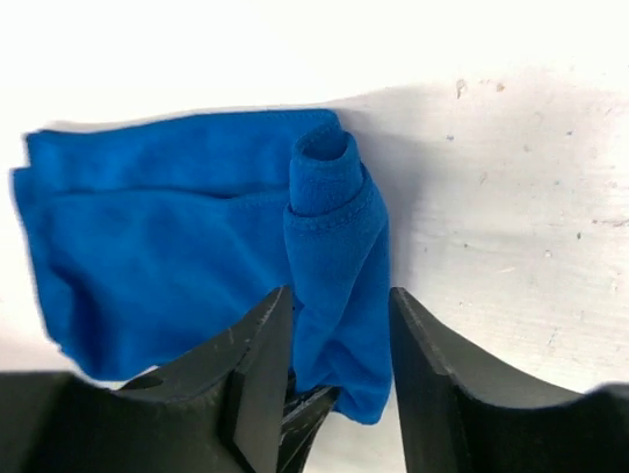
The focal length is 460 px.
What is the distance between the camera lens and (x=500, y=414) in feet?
0.144

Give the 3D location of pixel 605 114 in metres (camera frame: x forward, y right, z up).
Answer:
(0.160, 0.106, 0.045)

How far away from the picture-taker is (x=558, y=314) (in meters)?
0.193

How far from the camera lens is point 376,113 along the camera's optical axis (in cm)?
19.8

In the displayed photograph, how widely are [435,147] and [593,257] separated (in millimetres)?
79

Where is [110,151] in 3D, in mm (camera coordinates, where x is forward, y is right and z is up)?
(260, -113, 47)

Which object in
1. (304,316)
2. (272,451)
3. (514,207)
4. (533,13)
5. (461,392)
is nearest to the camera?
(461,392)

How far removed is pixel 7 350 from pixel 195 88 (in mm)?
343

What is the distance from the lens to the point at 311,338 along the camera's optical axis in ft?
0.691

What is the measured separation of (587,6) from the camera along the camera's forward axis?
0.496 ft

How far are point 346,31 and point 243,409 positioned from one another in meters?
0.163

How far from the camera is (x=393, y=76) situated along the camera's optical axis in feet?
0.621

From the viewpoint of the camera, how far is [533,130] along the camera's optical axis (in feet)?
0.566

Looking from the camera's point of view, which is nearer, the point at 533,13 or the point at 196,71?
the point at 533,13

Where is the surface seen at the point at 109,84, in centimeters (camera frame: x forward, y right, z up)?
(25.9, -11.3, 8.4)

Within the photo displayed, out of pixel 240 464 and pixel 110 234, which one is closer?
pixel 240 464

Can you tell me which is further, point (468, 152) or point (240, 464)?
point (468, 152)

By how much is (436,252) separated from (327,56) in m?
0.100

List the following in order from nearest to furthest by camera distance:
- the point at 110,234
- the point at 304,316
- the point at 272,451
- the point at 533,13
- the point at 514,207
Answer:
the point at 272,451 → the point at 533,13 → the point at 514,207 → the point at 304,316 → the point at 110,234

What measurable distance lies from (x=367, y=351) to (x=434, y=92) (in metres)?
0.121

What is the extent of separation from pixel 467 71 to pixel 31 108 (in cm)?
26.5

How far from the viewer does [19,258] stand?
0.364 meters

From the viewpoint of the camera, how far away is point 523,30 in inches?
6.39
